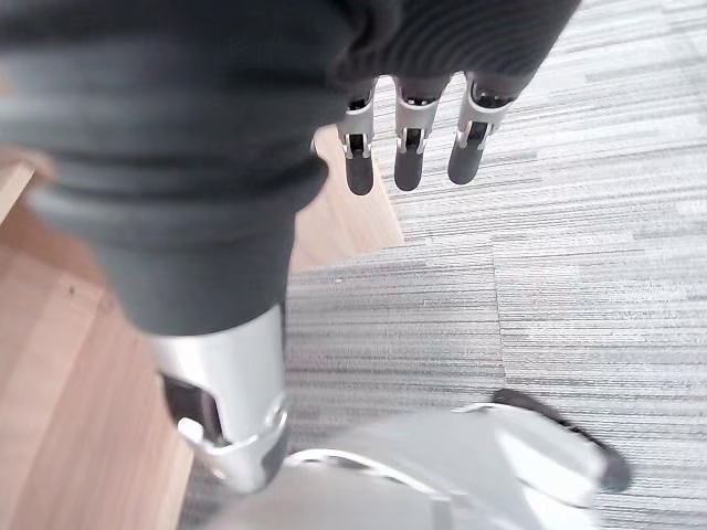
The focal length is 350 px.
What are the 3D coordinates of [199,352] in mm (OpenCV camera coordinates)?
(-27, 14, 68)

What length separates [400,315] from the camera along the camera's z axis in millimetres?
633

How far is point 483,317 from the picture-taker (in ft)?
1.915

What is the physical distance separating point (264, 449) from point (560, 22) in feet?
0.375

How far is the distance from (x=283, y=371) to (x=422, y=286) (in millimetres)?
582

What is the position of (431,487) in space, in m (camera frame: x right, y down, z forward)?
(0.041, 0.089, 0.152)

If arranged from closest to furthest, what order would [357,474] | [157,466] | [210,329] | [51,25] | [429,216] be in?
[51,25], [210,329], [357,474], [157,466], [429,216]

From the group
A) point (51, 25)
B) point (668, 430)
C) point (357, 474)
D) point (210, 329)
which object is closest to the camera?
point (51, 25)

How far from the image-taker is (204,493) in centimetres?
58.5

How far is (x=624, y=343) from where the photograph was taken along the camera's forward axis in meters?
0.504

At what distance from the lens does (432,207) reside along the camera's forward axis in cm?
70.0

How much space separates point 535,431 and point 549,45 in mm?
267

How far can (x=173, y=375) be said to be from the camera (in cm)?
7.2

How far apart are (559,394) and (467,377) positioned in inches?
4.90

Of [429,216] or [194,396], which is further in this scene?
[429,216]

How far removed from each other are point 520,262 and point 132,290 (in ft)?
2.106

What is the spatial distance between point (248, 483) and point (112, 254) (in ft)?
0.220

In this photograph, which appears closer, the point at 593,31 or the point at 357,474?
the point at 357,474

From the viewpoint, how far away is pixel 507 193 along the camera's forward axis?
65.6 centimetres

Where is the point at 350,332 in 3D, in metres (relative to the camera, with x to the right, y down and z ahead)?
(0.026, 0.096, 0.652)

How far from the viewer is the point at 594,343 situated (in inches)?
20.34

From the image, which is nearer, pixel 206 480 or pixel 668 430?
pixel 668 430

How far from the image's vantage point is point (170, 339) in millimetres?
67
